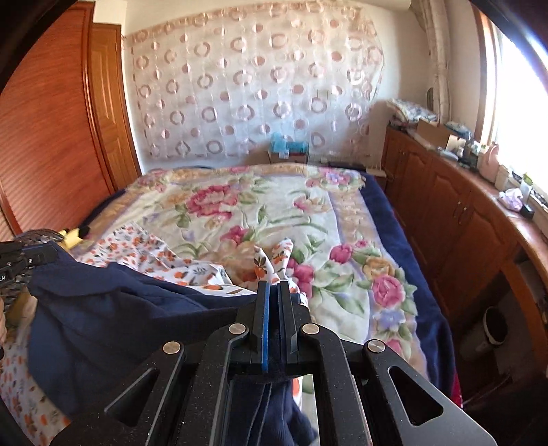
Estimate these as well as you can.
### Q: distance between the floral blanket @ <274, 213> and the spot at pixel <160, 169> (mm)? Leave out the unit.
923

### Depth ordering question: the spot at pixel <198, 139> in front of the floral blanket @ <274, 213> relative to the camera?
No

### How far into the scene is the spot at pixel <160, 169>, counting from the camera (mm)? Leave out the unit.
1232

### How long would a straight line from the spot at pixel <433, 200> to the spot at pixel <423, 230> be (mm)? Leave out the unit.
219

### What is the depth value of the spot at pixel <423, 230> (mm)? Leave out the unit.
1151

